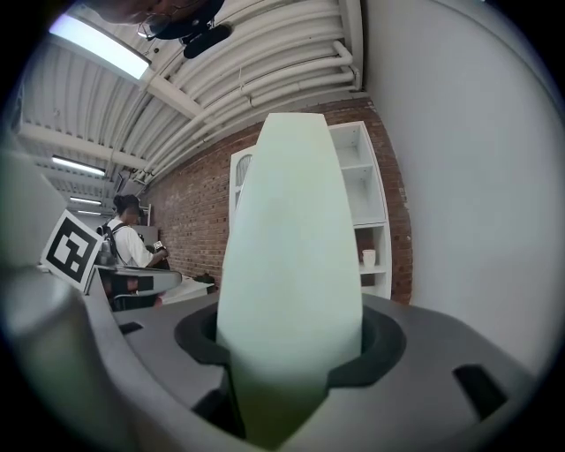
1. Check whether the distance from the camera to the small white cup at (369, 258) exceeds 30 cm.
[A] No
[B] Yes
B
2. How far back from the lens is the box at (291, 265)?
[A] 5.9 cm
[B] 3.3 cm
A
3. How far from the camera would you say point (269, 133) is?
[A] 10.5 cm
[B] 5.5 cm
A
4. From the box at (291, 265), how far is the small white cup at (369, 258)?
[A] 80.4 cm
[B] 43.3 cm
A
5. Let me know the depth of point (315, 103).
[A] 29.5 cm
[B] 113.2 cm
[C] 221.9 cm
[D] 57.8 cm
B
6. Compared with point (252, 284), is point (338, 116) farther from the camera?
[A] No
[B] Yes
B
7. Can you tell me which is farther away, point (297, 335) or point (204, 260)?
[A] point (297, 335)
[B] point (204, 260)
B
